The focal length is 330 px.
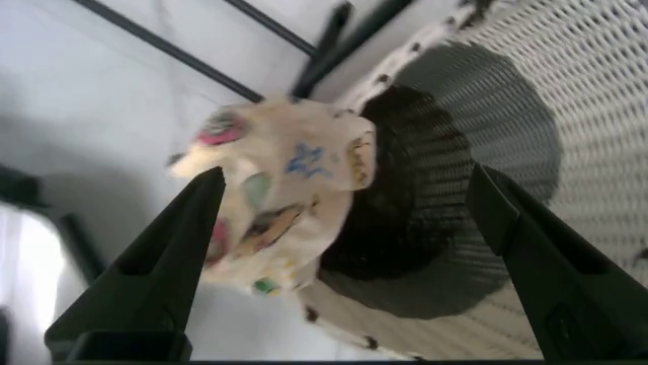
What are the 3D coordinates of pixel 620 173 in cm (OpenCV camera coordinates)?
(39.4, -0.9, 42.0)

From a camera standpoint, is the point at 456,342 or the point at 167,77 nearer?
the point at 456,342

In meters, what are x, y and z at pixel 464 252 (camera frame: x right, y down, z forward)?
(0.235, 0.117, 0.527)

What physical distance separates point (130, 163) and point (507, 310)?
589 mm

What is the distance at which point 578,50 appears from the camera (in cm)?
38.6

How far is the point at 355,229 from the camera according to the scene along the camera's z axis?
2.229ft

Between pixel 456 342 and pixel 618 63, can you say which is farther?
pixel 618 63

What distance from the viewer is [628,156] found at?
423 millimetres

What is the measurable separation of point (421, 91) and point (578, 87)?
22.0 centimetres

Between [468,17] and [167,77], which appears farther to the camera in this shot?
[167,77]

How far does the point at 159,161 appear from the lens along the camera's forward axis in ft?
1.852

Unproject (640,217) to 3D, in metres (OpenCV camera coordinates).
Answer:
(0.367, 0.042, 0.367)

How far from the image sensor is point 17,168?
1.616 ft

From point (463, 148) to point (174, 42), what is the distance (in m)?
0.565

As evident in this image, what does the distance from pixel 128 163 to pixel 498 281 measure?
0.593 m

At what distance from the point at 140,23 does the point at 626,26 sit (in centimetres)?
67.2

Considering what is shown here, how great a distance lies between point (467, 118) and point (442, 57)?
0.552 feet

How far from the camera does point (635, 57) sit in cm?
36.8

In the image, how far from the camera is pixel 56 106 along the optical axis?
51.0cm

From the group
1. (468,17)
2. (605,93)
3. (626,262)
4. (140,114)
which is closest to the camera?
(468,17)

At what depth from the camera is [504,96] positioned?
1.647 feet

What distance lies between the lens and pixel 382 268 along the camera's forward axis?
0.569 metres

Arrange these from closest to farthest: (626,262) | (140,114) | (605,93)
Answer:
(626,262), (605,93), (140,114)
